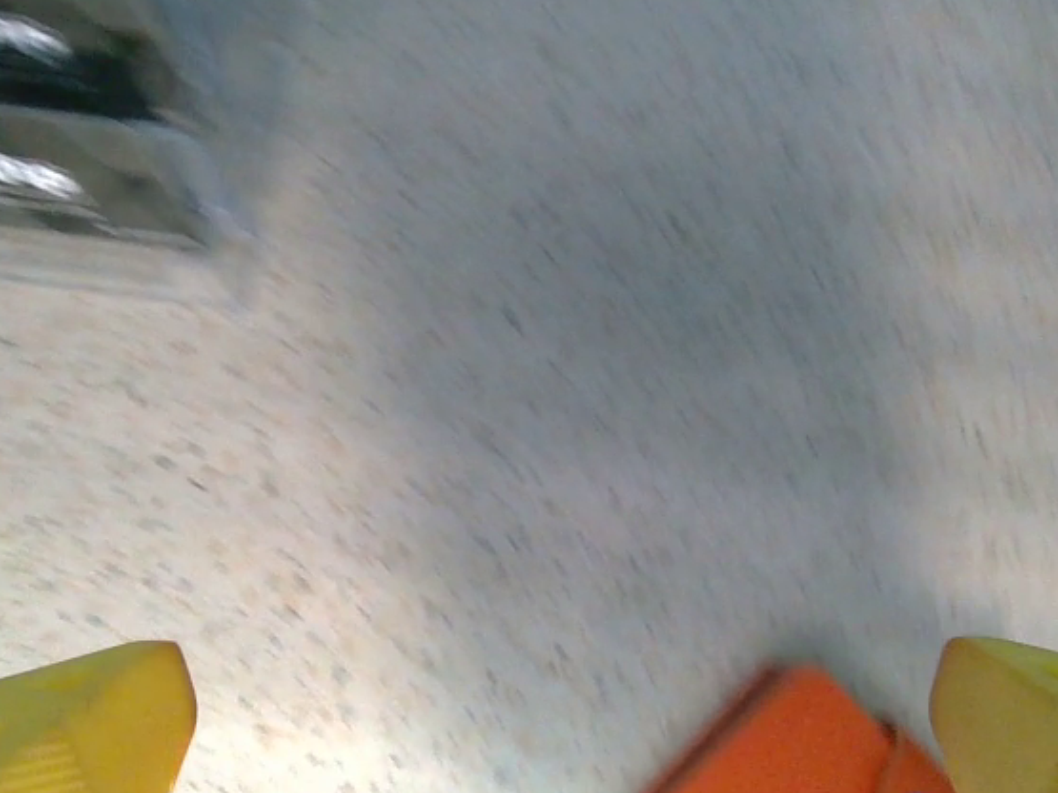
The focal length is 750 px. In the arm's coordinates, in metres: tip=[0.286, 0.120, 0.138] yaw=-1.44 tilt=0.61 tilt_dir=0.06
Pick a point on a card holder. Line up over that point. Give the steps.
Card holder: at (776, 784)
Where the gripper would land: (538, 586)
Offset right in the image ≈ 0.065 m
Offset up in the image ≈ -0.053 m
Image right, in the arm's axes = (cos(yaw), sin(yaw)) = (cos(-1.44), sin(-1.44)) = (0.130, -0.991)
Image up, in the arm's axes = (-sin(yaw), cos(yaw)) = (0.991, 0.130)
Move = offset right * image right + offset up * image up = 0.065 * (0.130, -0.991) + (-0.053) * (0.991, 0.130) = (-0.044, -0.071) m
Goal = tip + move = (0.286, 0.120) + (-0.044, -0.071) = (0.242, 0.049) m
Distance to move = sqrt((-0.044)^2 + (-0.071)^2) = 0.084 m
Lined up before moving (within 0.02 m)? 0.084 >= 0.02, so no
